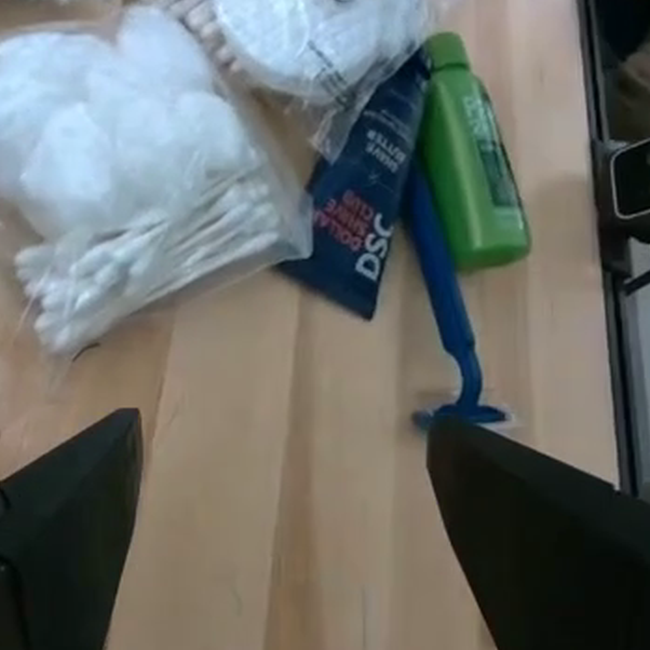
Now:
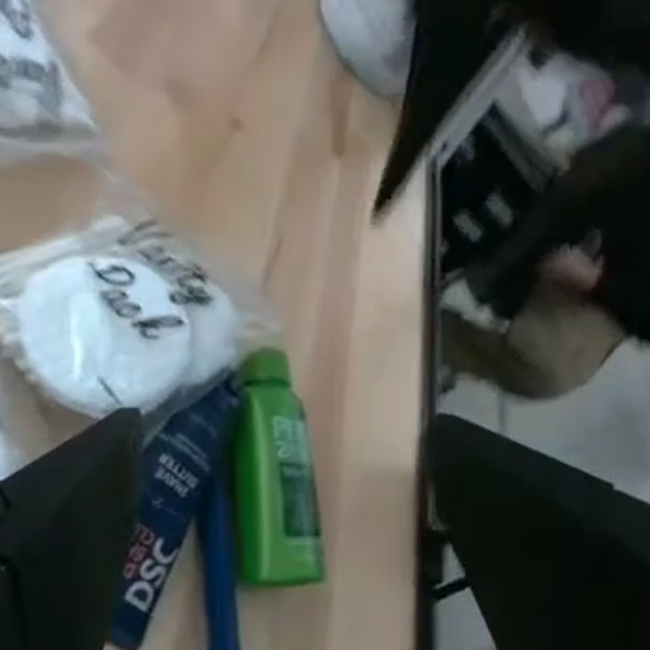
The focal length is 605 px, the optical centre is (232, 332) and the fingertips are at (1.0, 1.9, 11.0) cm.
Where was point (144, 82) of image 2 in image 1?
out of view
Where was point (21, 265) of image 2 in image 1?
out of view
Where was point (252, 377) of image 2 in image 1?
[431, 65]
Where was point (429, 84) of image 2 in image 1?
out of view
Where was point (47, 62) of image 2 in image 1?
out of view
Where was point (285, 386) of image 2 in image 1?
[466, 69]
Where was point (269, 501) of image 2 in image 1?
[470, 176]
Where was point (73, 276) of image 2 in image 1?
out of view
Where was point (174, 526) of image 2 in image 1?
[389, 201]
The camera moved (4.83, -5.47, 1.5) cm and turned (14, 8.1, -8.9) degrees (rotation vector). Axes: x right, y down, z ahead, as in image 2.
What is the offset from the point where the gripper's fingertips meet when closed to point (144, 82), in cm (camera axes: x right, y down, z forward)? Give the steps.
Same point in image 1: out of view, so can't triangulate
Depth ~ 30.5 cm
Right of the camera = (x - centre x) * depth / focal length = (144 - 232) * 30.5 / 605 = -4.4 cm
Down from the camera = (y - centre y) * depth / focal length = (82 - 332) * 30.5 / 605 = -12.6 cm
Offset = (right, down, depth) - fingertips = (-4.4, -12.6, 30.5) - (1.0, 1.9, 11.0) = (-5.4, -14.5, 19.5) cm
Would the fingertips close on that exact spot? no
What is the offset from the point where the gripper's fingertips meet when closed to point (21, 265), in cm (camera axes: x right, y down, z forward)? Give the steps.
Same point in image 1: out of view, so can't triangulate
Depth ~ 20.9 cm
Right of the camera = (x - centre x) * depth / focal length = (21 - 232) * 20.9 / 605 = -7.3 cm
Down from the camera = (y - centre y) * depth / focal length = (265 - 332) * 20.9 / 605 = -2.3 cm
Offset = (right, down, depth) - fingertips = (-7.3, -2.3, 20.9) - (1.0, 1.9, 11.0) = (-8.3, -4.2, 9.9) cm
Would the fingertips close on that exact spot? no
